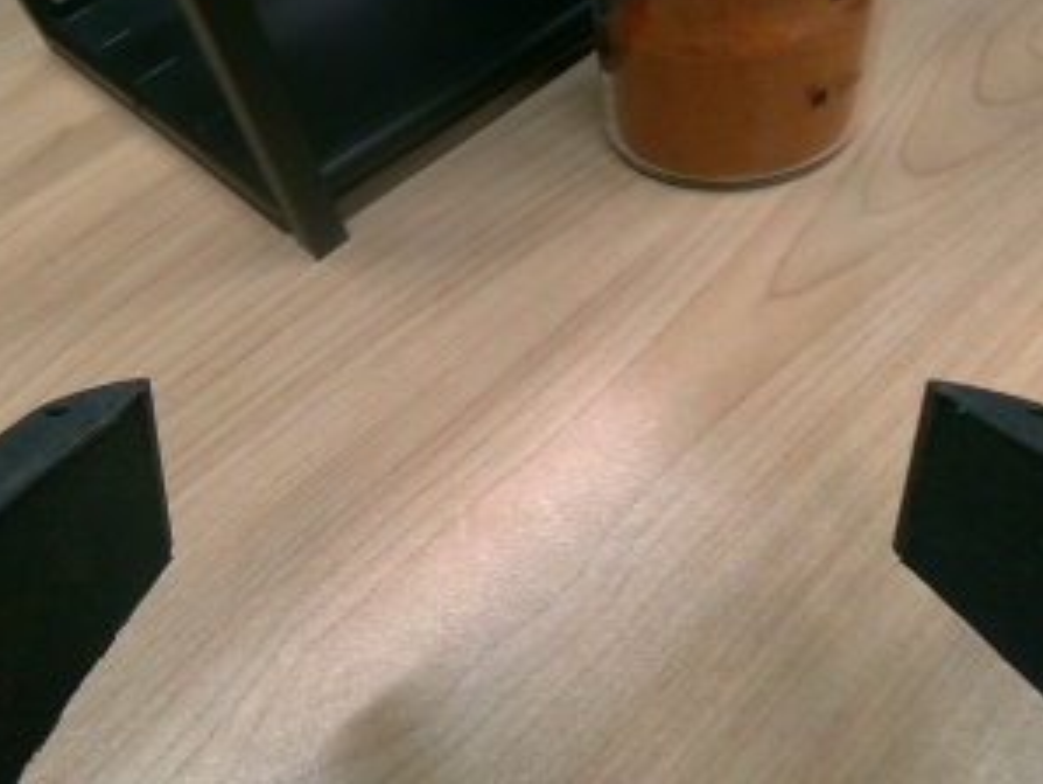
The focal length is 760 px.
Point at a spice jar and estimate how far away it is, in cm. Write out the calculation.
Pixel: (733, 22)
Edge pixels: (603, 64), (866, 64)
Size in pixels = 866 − 603 = 263 px
Real size ≈ 5.8 cm
Distance = focal length × real size / size in pixels = 760 × 5.8 / 263 = 16.8 cm
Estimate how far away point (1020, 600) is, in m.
0.07
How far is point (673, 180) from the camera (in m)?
0.19
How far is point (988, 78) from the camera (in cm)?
19.4
